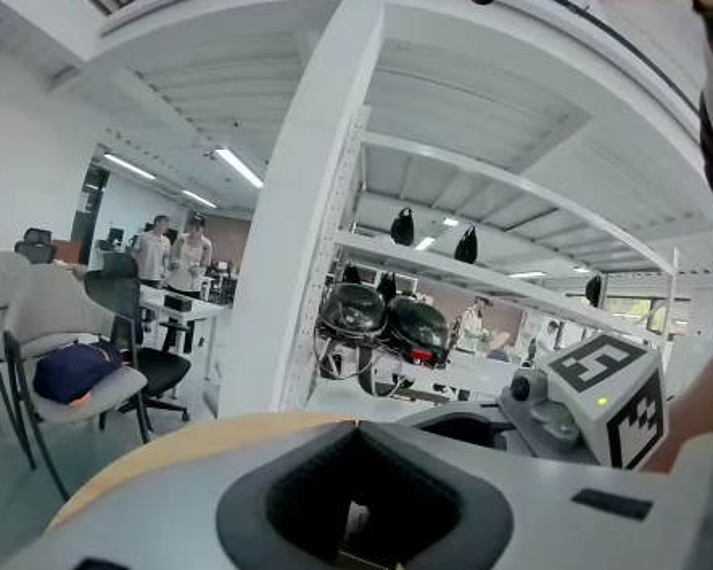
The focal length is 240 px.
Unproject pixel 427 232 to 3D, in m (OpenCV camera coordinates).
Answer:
(1.234, -0.921, 4.128)

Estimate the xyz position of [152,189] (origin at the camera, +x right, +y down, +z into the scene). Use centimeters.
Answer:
(-446.2, -217.2, 422.4)

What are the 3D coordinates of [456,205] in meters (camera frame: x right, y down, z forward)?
(0.588, -0.475, 1.353)

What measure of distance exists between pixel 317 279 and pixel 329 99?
0.700 metres

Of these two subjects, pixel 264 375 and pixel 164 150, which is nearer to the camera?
pixel 264 375

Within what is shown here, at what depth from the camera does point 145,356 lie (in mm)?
1362

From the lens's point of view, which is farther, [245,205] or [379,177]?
[245,205]

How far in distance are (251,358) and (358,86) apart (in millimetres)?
1174

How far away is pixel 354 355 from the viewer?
0.900m

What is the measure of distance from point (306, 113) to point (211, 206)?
4.761 meters

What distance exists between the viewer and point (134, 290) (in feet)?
4.614

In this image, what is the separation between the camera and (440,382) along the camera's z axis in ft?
2.869

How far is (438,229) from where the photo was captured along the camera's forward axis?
159.54 inches

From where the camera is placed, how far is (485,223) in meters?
1.458

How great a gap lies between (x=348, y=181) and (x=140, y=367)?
1.690 m

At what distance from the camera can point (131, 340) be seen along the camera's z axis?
0.780 m

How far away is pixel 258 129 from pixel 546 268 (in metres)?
5.248

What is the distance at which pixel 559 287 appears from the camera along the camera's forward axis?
13.061 ft

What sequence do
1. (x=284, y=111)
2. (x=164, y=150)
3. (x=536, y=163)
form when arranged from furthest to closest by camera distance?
(x=164, y=150), (x=284, y=111), (x=536, y=163)

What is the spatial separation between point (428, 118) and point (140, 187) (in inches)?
220.62

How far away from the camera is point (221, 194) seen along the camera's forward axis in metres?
4.334

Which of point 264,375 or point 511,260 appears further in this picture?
point 511,260

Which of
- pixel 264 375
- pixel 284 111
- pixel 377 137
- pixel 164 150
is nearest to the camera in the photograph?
pixel 264 375
